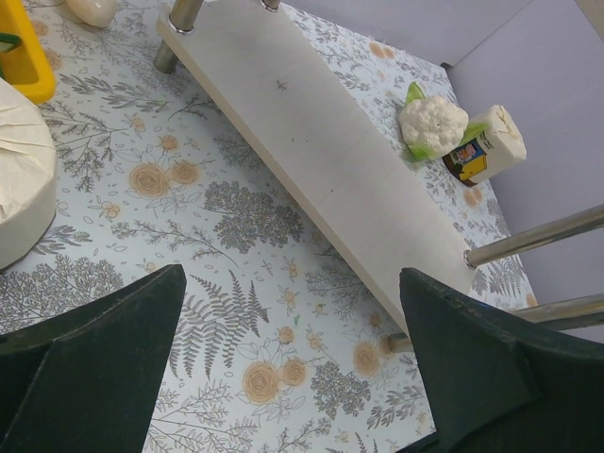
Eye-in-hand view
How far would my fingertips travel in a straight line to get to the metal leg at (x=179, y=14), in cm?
Roughly 35.5 cm
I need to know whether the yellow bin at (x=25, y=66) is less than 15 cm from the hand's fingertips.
No
